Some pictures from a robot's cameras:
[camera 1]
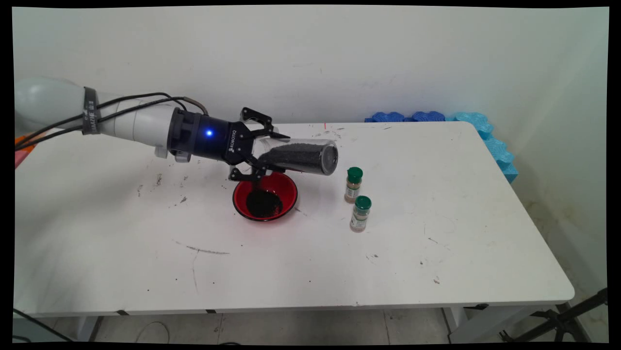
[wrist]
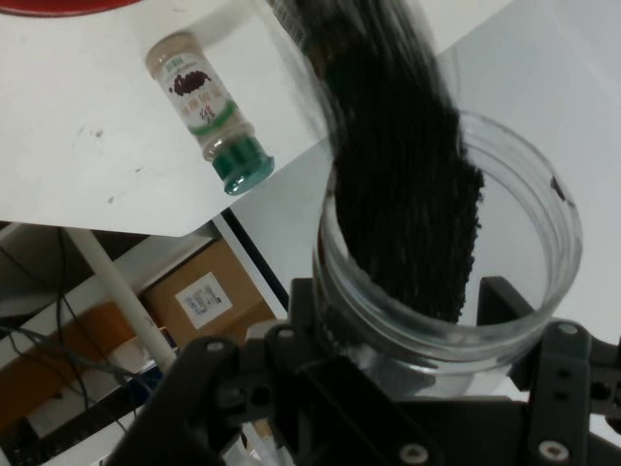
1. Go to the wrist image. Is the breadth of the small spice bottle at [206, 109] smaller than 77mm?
yes
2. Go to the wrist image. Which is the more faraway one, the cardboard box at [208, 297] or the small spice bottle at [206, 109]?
The more distant is the cardboard box.
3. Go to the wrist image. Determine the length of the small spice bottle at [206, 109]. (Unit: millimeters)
Probably 107mm.
